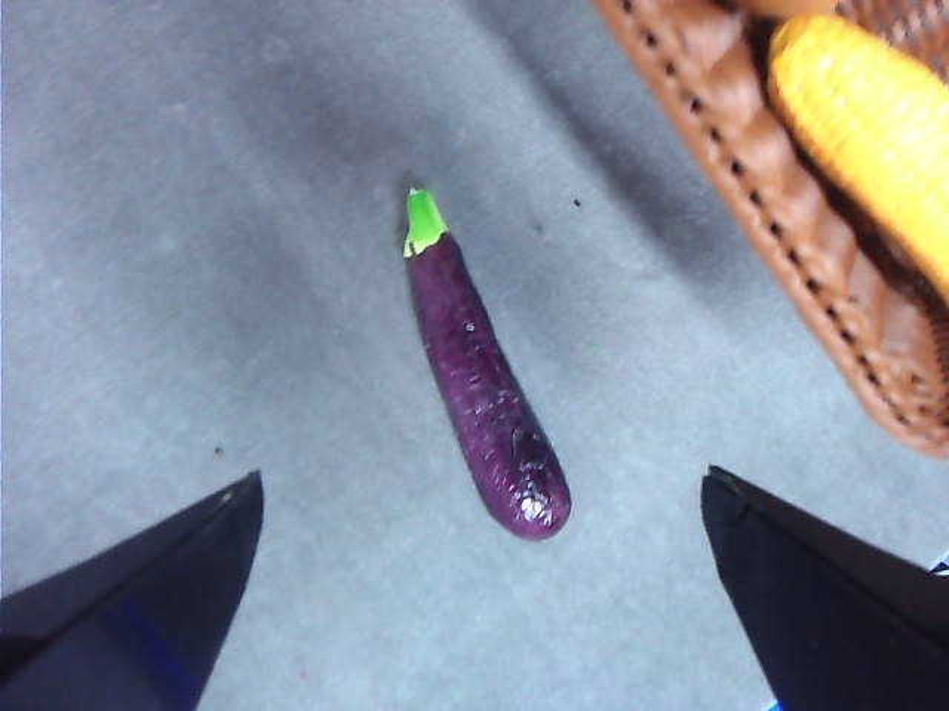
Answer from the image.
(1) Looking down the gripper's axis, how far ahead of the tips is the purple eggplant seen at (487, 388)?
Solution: 168 millimetres
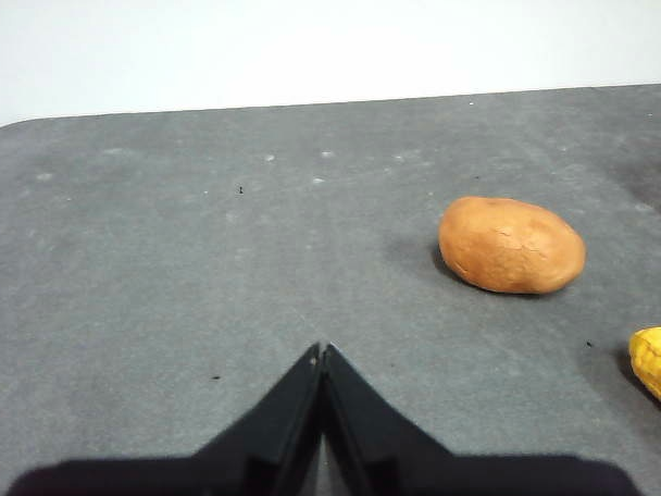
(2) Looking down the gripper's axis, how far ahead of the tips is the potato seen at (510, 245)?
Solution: 175 millimetres
